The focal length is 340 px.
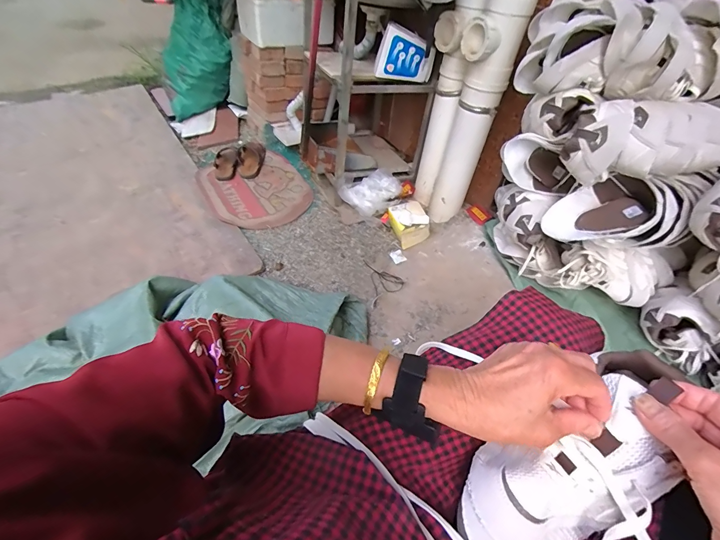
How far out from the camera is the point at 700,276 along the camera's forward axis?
0.74 m

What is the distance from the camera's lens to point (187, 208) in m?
1.25

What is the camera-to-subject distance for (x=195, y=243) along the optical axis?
42.59 inches

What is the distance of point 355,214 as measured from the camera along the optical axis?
4.025 ft

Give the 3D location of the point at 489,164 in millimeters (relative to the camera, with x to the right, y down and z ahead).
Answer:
(420, -340, 1112)

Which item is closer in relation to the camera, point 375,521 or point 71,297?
point 375,521

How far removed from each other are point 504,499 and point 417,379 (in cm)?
13.2

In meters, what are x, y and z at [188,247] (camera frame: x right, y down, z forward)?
(-0.529, -0.070, 1.066)

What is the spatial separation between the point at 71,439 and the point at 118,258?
108.4 cm

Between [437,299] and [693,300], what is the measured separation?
548mm

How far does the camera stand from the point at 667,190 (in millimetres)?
690

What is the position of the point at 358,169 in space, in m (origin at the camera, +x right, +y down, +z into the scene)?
(-0.004, -0.375, 1.287)

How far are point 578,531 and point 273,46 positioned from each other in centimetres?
160.6

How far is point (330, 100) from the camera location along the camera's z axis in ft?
5.11

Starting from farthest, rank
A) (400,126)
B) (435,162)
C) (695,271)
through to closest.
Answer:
(400,126) → (435,162) → (695,271)

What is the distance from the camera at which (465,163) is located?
42.95 inches

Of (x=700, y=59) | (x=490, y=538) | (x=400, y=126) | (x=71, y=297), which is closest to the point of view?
(x=490, y=538)

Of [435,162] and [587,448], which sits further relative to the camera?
[435,162]

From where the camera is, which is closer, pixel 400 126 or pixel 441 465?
pixel 441 465

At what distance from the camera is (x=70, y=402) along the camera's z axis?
0.20m

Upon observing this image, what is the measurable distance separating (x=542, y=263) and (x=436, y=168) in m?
0.49

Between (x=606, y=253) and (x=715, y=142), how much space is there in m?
0.27

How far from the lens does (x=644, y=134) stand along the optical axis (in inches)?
24.41
